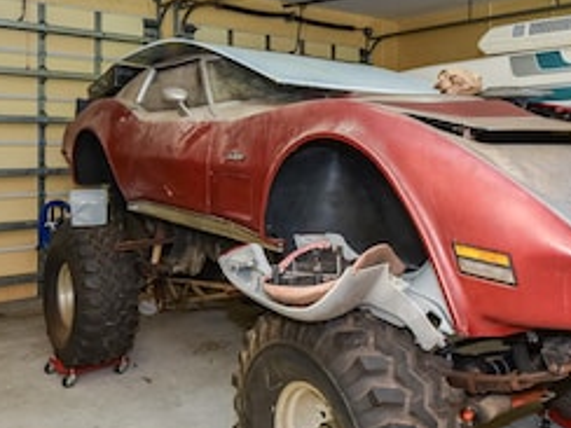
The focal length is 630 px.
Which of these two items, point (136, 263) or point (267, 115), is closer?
point (267, 115)

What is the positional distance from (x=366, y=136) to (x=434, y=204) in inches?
15.7

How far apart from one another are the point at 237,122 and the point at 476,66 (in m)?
3.48

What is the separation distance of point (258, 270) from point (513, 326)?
1007mm

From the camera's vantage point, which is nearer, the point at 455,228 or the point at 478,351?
the point at 455,228

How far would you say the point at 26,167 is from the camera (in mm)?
6982

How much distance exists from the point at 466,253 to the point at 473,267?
0.05 metres

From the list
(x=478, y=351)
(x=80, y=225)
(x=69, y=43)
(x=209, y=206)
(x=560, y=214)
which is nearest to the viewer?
(x=560, y=214)

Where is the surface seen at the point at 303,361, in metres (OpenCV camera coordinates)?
(0.07, 0.54, 2.36)

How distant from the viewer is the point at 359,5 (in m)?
9.50

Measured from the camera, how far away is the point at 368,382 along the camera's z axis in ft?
6.93

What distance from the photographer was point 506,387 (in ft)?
8.11

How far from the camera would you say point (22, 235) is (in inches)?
279

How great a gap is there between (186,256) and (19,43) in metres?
4.04

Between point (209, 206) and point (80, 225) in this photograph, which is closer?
point (209, 206)

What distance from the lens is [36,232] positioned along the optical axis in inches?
281

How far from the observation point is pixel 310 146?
2.84 meters

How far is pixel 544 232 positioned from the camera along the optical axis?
1922 mm

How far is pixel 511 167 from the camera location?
2063 mm

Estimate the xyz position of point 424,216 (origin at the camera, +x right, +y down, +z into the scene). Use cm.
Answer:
(48, 0, 218)

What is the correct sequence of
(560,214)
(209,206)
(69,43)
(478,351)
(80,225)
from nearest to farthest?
(560,214) → (478,351) → (209,206) → (80,225) → (69,43)

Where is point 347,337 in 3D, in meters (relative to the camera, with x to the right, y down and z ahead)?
(0.22, 0.43, 2.22)

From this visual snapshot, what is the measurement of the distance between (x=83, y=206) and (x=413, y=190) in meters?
3.02
